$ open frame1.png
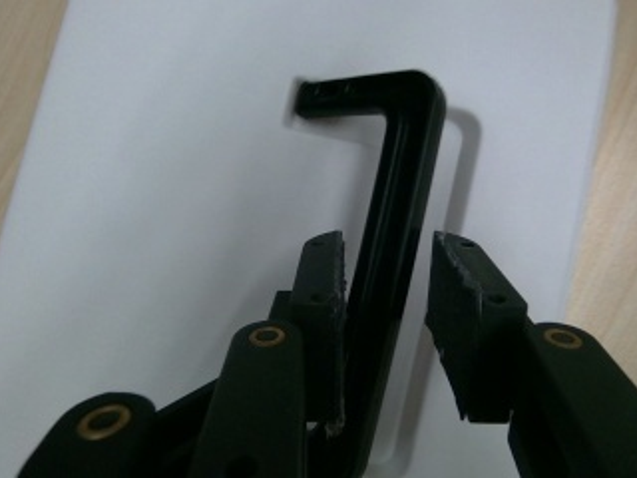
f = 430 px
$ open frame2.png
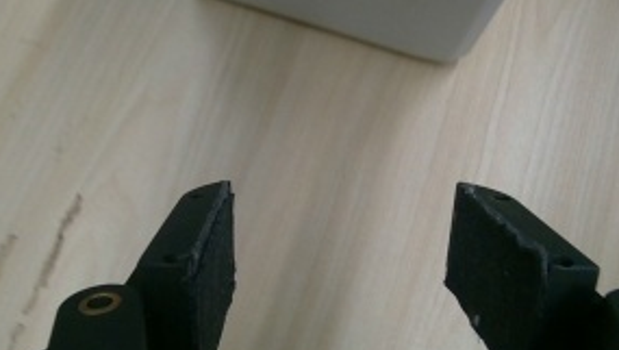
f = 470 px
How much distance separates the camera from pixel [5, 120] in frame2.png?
0.24 m
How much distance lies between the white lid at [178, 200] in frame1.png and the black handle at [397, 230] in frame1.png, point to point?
0.07 m
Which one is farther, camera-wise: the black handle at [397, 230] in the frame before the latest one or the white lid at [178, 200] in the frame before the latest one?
The white lid
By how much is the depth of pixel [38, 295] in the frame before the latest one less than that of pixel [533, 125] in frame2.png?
0.09 m
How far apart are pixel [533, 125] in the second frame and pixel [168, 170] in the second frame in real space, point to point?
0.18 m
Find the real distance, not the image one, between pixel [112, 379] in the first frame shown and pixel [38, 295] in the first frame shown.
0.04 m
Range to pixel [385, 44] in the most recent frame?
0.24 m
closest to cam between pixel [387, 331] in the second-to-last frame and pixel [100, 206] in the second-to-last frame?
Pixel [387, 331] in the second-to-last frame
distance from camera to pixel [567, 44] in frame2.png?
0.25 m
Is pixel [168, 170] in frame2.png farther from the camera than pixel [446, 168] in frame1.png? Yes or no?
Yes
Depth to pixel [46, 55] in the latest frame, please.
0.25 m
